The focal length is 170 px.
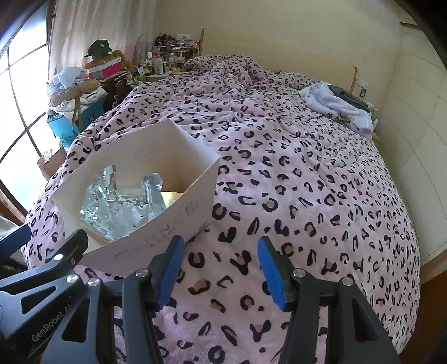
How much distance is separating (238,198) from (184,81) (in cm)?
92.1

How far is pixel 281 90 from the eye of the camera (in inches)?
34.94

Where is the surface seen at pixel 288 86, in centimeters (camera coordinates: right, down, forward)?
(46.9, -73.5, 96.0)

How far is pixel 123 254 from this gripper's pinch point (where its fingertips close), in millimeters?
108

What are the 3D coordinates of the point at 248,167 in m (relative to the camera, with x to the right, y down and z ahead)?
(0.073, -0.068, 0.439)

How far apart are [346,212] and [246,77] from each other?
947 millimetres

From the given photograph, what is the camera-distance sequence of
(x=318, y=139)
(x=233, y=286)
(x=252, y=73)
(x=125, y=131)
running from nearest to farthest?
(x=233, y=286)
(x=125, y=131)
(x=318, y=139)
(x=252, y=73)

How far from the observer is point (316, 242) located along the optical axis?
31.9 cm

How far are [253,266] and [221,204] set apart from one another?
0.144m

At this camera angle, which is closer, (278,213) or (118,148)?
(118,148)

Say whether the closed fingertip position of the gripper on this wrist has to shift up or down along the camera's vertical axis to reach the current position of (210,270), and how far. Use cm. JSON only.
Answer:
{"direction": "down", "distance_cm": 10.2}

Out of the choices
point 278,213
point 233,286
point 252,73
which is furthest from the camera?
point 252,73

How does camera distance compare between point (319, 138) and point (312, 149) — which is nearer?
point (312, 149)

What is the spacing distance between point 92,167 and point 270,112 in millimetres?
640

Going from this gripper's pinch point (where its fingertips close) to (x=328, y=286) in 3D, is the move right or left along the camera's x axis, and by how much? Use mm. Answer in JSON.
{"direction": "right", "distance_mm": 54}

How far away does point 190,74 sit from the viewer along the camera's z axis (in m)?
1.021

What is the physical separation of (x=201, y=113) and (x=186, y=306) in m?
0.633

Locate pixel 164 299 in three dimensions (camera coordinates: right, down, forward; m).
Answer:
(-0.027, 0.051, 0.069)

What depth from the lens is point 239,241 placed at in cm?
32.4

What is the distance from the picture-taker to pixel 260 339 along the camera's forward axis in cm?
21.1

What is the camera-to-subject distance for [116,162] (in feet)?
0.653

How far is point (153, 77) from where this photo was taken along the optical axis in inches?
52.39

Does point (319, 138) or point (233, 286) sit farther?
point (319, 138)

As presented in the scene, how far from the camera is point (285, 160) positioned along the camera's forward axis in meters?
0.467

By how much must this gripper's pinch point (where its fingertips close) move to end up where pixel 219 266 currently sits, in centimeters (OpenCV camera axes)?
(-0.2, 9.7, 16.5)

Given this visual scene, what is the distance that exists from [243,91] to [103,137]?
71.9 cm

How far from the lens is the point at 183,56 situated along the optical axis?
1282mm
